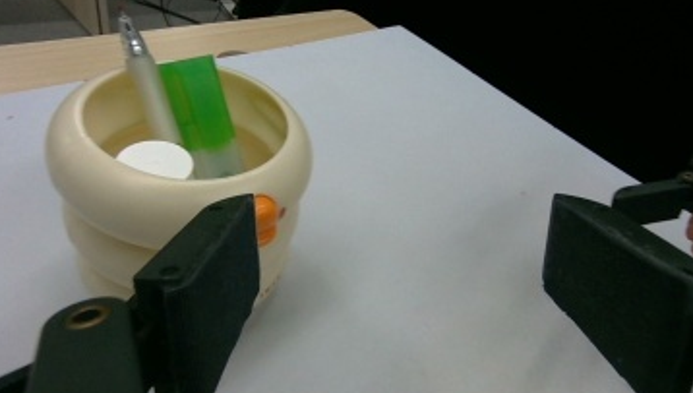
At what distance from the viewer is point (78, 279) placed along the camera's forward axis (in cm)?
21.7

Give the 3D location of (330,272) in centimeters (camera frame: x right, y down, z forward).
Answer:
(-1.0, 4.6, 26.0)

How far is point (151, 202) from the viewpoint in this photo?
0.147 m

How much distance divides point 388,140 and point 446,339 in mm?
188

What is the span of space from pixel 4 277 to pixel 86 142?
0.110m

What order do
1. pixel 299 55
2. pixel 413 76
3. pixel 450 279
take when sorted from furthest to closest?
pixel 413 76
pixel 299 55
pixel 450 279

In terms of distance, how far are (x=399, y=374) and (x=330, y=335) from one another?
43 millimetres

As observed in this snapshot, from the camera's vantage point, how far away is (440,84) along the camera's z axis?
488mm

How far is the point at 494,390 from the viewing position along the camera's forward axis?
0.232m

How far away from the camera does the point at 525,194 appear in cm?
37.4

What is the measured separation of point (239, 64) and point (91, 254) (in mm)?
273

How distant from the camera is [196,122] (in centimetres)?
19.0

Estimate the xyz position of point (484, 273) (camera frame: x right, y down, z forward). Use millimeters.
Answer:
(98, 55, 293)

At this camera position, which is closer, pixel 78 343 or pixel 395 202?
pixel 78 343

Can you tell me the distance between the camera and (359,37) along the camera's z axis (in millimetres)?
514

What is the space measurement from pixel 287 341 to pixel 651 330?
0.182 meters

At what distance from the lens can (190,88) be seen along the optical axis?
185 millimetres

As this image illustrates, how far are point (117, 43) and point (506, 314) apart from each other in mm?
420

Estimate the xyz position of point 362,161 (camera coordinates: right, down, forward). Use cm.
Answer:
(1.4, -2.9, 34.6)

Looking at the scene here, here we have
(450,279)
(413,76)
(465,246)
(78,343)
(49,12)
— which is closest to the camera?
(78,343)

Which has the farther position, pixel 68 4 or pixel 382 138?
pixel 68 4

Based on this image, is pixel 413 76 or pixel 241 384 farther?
pixel 413 76

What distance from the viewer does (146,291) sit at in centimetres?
6.6
